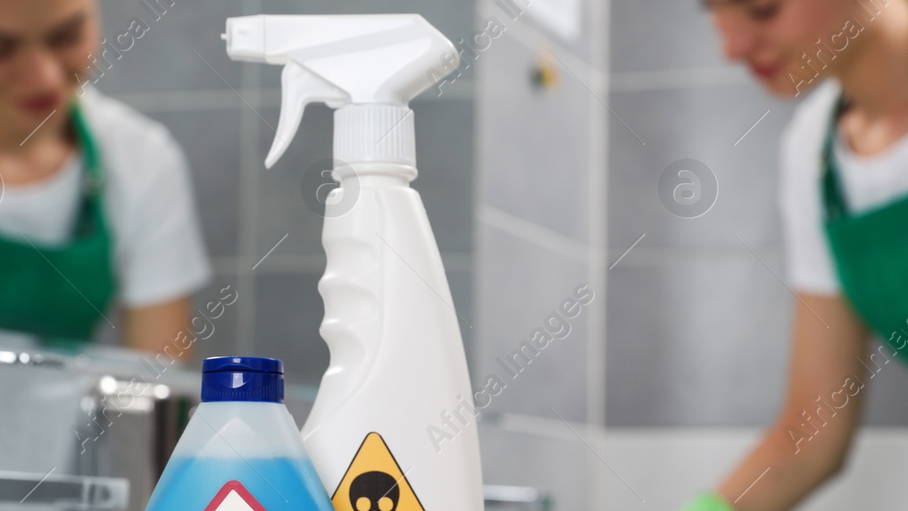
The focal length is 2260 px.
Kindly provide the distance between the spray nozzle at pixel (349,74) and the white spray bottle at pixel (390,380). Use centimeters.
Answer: approximately 11.9 centimeters
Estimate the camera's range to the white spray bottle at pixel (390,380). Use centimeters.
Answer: approximately 85.0 centimeters
